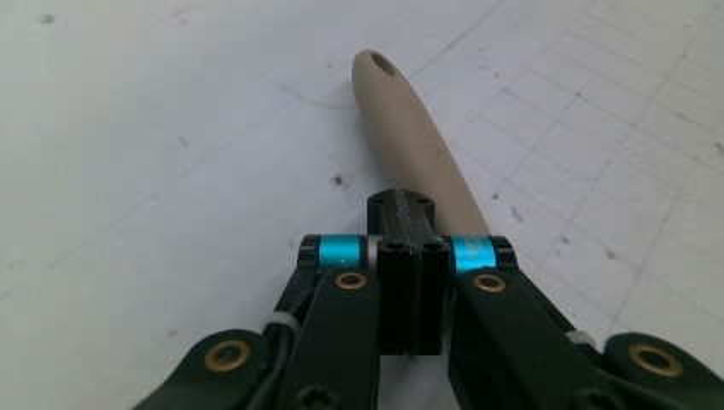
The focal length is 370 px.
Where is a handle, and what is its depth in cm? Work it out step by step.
Location: (408, 142)
Endpoints: (382, 165), (439, 134)
Apparent size = √((439 − 382)² + (165 − 134)²) = 65 px
Actual size ≈ 1.8 cm
Distance from the camera = focal length × actual size / apparent size = 370 × 1.8 / 65 = 10.2 cm
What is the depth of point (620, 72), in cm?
16.2
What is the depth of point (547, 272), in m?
0.111
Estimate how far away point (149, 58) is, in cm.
15.5
